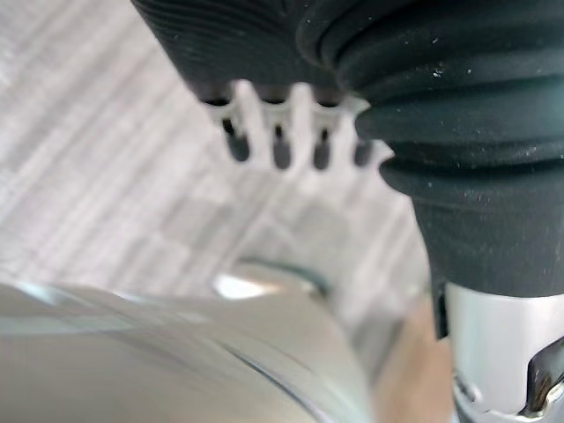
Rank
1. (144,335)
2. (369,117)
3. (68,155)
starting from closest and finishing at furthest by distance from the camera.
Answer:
(369,117)
(144,335)
(68,155)

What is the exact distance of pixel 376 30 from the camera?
0.051m

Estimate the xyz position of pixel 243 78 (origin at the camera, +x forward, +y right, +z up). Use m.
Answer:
(0.099, -0.017, 0.053)

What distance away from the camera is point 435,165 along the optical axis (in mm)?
62

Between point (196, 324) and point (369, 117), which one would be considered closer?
point (369, 117)

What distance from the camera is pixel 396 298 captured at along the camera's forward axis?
554 millimetres

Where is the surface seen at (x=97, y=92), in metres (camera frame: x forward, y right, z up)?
(0.486, -0.351, 0.235)

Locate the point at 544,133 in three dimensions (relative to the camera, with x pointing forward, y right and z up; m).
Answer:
(0.047, 0.045, 0.015)

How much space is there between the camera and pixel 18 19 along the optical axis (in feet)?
1.557

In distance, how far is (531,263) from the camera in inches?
2.27

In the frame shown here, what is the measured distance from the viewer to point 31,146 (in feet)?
1.512

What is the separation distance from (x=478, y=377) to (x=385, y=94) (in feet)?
0.300

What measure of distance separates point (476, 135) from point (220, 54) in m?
0.076

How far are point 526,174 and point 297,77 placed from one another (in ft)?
0.241

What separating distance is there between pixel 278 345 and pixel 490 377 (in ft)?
0.240

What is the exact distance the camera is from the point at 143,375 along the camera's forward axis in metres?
0.080

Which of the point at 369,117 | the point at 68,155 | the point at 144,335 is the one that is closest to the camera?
the point at 369,117

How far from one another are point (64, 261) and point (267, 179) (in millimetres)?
379

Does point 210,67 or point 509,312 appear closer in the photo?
point 509,312

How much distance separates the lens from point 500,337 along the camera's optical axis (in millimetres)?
72

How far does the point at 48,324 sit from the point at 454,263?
0.121 m

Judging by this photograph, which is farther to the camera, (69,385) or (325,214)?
(325,214)

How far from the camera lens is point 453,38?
0.044 m
